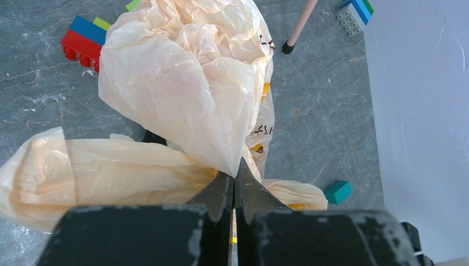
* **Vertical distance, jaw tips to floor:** 8.1 inches
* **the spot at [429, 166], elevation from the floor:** 3.5 inches
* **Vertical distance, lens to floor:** 13.3 inches
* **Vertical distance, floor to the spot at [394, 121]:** 1.1 inches
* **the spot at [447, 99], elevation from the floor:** 5.2 inches
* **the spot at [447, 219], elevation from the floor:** 4.3 inches
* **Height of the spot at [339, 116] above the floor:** 0.0 inches
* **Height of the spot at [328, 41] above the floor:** 0.0 inches
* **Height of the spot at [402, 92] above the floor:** 2.0 inches
